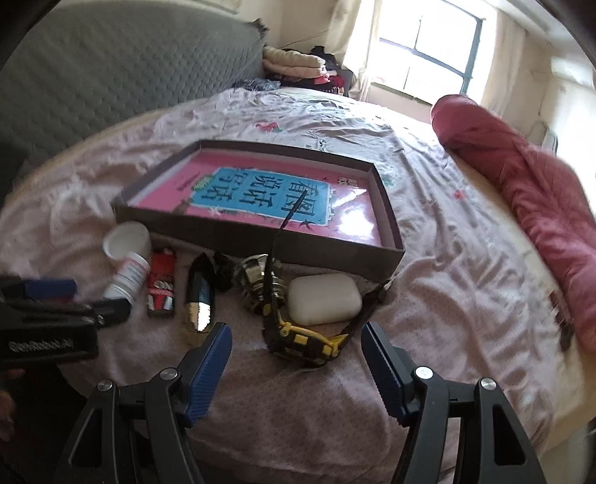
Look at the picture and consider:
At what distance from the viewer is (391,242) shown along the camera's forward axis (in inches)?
8.66

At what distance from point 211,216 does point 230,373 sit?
0.552 ft

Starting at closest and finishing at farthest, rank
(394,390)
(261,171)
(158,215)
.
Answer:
(394,390) < (158,215) < (261,171)

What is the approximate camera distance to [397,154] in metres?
0.540

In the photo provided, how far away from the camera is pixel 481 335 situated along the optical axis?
0.577 feet

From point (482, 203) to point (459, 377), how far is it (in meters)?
0.521

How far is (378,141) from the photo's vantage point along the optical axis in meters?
0.607

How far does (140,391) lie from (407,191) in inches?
17.32

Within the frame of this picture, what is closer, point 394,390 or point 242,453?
point 394,390

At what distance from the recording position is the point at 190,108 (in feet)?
2.076

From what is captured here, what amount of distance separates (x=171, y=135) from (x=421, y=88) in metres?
3.574

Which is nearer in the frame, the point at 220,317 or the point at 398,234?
the point at 220,317

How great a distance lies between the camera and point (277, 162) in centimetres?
37.7

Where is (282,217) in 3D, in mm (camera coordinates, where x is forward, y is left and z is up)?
(257, 17, 27)

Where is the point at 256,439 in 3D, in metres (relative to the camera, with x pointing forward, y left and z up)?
(0.106, 0.025, -0.119)

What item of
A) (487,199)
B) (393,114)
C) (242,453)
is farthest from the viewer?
(393,114)

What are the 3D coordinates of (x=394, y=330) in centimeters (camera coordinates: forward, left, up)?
(17.2, -7.8, -7.0)

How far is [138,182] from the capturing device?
24.4cm

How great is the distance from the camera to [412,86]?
2600 mm

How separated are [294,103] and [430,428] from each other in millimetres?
997

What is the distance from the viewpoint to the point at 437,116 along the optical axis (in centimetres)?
84.1

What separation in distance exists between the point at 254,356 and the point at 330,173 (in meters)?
0.305

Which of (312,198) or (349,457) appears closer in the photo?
(349,457)
